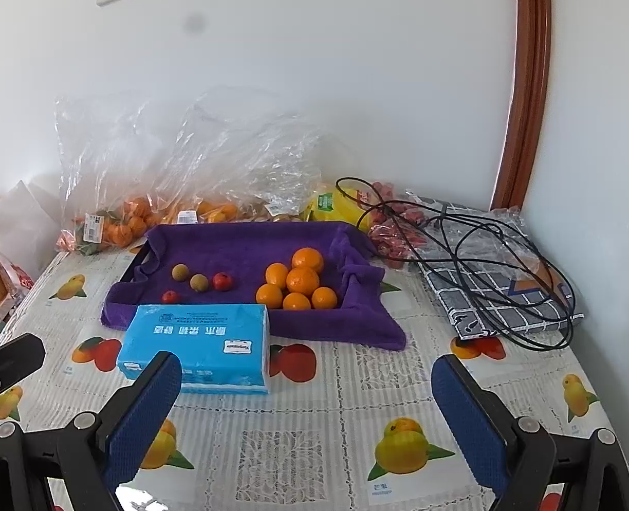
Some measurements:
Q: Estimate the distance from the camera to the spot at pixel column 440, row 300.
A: Depth: 40.0 cm.
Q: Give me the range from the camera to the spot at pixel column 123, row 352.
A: Approximately 26.8 cm.
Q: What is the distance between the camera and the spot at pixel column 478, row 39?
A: The camera is 45.1 cm from the spot at pixel column 478, row 39.
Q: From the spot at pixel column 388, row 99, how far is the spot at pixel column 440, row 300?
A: That's roughly 37.7 cm.
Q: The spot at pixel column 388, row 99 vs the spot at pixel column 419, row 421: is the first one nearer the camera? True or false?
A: false
